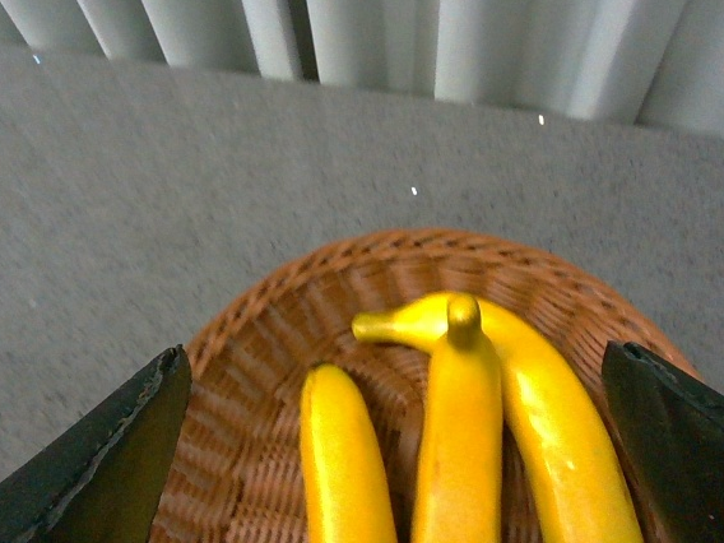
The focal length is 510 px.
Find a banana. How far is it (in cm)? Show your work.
Location: (342, 463)
Endpoints: (301, 459), (379, 451)
Span in the image = sqrt((379 - 301)^2 + (459 - 451)^2) = 78 px
Physical span: about 3.7 cm
Depth = focal length * physical span / span in the image = 510 * 3.7 / 78 = 24.2 cm
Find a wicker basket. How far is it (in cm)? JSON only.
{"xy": [233, 488], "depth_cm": 26.0}
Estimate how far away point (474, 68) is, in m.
0.43
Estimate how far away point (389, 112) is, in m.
0.46
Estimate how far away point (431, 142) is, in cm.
42.6
